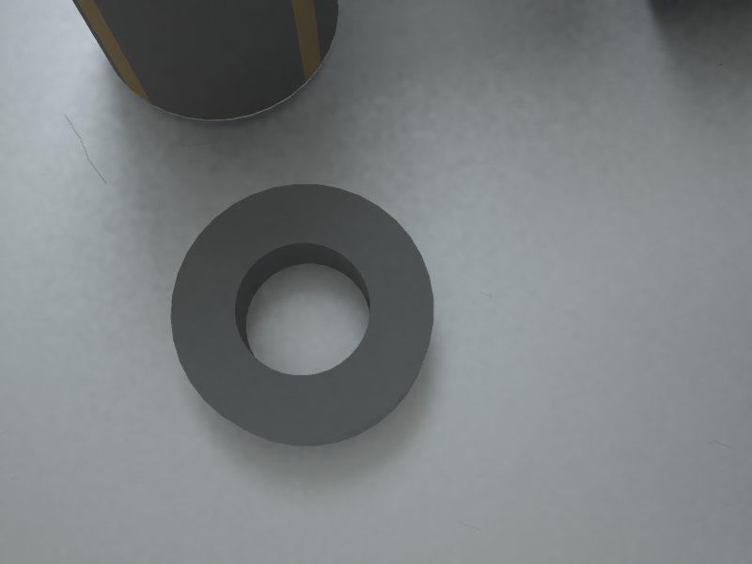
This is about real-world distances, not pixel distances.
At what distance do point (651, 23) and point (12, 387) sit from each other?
0.648 feet

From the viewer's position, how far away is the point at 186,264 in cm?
21.2

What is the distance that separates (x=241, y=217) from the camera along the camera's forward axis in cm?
21.5

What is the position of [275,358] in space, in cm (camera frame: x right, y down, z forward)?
(-2.5, 2.0, 22.6)

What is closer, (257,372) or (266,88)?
(257,372)

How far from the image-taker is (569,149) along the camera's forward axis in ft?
0.788

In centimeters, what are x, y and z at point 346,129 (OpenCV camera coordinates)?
(-0.8, -4.1, 24.1)

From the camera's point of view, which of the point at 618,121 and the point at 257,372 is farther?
the point at 618,121

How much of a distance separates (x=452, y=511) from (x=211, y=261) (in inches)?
3.32

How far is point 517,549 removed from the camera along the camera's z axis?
215 millimetres

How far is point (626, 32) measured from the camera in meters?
0.249

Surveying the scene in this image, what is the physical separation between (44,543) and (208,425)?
48mm

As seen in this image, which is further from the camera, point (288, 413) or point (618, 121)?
point (618, 121)

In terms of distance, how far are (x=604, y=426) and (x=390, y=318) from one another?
62 millimetres

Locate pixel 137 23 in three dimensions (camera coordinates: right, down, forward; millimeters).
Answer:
(-51, -55, 191)

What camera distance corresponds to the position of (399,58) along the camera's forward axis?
0.809 feet

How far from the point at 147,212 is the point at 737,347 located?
0.516ft

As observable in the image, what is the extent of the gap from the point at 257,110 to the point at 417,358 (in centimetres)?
8.1

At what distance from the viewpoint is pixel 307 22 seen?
0.705ft

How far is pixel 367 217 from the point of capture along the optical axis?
0.707 ft

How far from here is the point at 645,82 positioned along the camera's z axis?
24.5 cm
